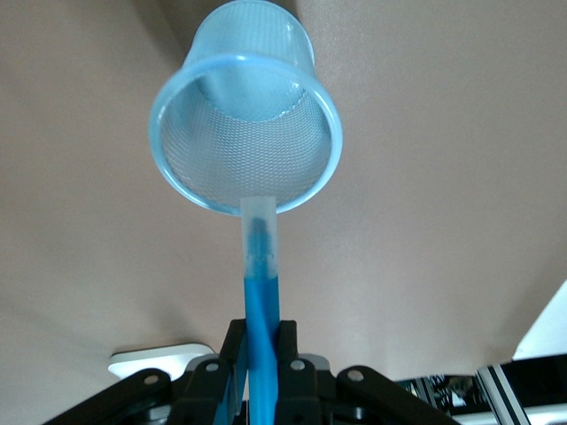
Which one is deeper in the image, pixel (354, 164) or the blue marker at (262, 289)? Pixel (354, 164)
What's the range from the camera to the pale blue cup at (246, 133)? ~235 millimetres
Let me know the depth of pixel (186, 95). ~195 millimetres
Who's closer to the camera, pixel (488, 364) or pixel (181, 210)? Pixel (181, 210)
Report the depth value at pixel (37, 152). ~263 millimetres
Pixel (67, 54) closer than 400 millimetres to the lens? Yes
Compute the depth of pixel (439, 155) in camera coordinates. ~289 millimetres
